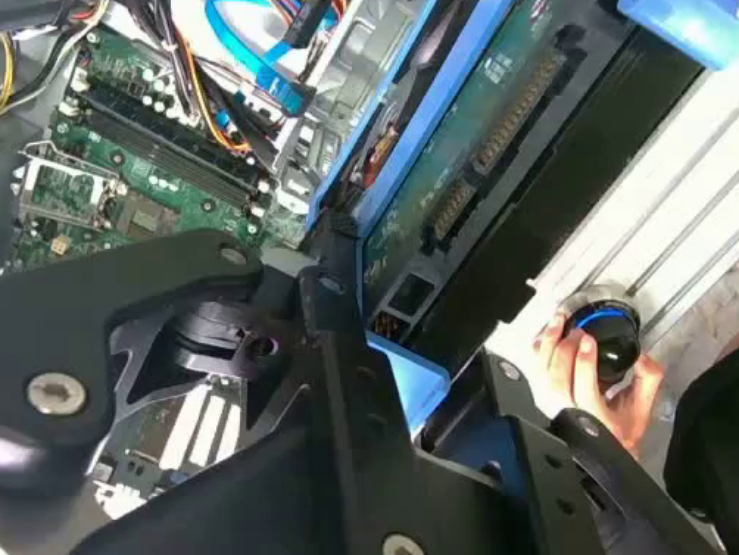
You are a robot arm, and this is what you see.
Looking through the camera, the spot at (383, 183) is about 0.15 m away.
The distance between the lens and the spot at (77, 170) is 0.43 m.
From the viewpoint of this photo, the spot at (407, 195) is 0.14 m away.
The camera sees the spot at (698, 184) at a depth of 0.48 m.
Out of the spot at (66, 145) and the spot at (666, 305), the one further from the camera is the spot at (666, 305).
